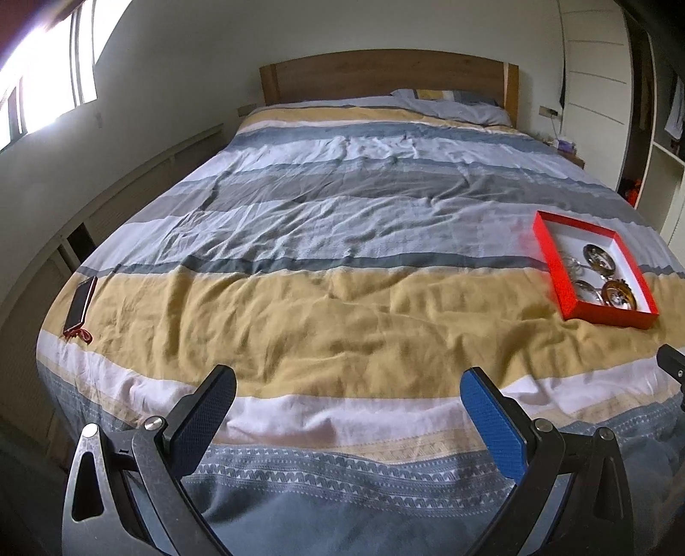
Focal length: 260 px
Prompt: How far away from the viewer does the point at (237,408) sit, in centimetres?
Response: Maybe 20.9 cm.

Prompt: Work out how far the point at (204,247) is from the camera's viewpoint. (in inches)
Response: About 15.1 in from the camera.

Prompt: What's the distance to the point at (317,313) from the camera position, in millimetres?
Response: Its depth is about 277 mm.

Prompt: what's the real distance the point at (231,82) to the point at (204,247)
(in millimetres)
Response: Roughly 2000 mm in a straight line.

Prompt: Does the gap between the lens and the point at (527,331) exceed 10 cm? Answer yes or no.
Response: yes

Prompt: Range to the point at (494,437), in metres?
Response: I'd estimate 0.071 m.

